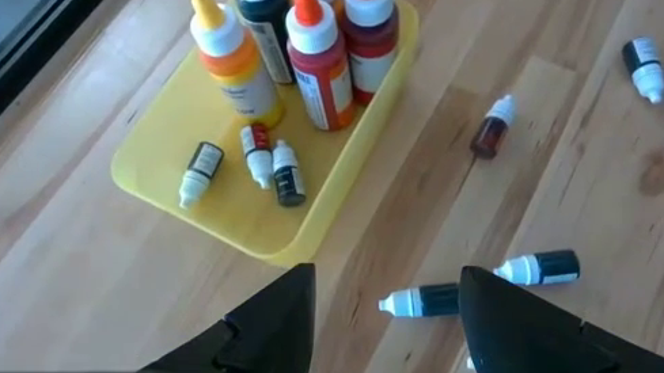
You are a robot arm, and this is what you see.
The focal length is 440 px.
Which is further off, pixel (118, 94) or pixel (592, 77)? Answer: pixel (118, 94)
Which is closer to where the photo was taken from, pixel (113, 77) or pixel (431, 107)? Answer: pixel (431, 107)
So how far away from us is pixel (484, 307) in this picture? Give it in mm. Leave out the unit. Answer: 88
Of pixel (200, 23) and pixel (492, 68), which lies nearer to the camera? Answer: pixel (200, 23)
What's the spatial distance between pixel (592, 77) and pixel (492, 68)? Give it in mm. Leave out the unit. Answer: 73
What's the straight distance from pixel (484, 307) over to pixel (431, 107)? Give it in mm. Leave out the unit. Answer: 257
